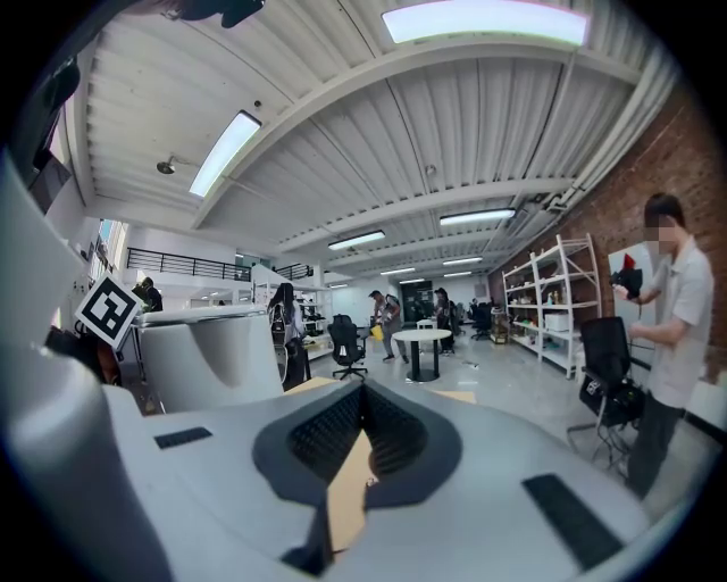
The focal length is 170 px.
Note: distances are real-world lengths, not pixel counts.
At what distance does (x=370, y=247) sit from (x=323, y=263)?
154.6 centimetres

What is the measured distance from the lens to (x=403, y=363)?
3.355m

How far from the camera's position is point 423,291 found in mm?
5218

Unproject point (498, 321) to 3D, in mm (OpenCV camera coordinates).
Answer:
(3718, 843, 4052)

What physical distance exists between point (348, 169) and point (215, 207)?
2075mm

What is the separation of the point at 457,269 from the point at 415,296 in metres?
1.508

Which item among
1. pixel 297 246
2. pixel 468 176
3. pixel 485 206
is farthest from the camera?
pixel 297 246

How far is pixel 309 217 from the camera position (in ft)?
9.160

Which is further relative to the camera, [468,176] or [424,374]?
[424,374]

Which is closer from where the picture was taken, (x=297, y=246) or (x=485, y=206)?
(x=485, y=206)

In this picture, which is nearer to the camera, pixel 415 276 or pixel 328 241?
pixel 328 241

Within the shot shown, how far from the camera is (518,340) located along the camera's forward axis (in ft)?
9.817

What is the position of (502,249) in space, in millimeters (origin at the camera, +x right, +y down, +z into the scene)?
(3987, -1199, 4116)

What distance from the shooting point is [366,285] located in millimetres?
5420

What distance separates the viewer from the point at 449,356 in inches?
132.52

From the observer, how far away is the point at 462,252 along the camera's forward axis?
15.242 feet

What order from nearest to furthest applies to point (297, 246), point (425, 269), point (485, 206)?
point (485, 206), point (297, 246), point (425, 269)

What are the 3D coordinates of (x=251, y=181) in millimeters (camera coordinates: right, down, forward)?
(-1405, -1363, 1691)

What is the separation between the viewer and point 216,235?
97.05 inches

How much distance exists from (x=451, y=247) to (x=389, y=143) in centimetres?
363.6

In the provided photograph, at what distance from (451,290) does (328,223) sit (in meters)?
4.110

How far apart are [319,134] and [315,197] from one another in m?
1.030

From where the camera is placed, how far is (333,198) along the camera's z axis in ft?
7.664
